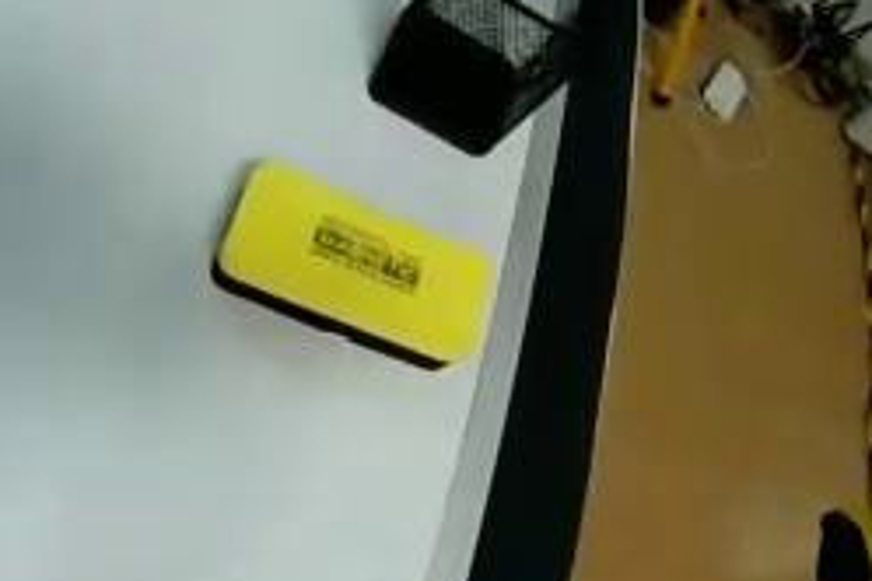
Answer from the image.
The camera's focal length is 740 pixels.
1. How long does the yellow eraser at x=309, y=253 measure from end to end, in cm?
11.1 cm
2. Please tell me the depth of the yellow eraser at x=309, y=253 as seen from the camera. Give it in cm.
28.6 cm
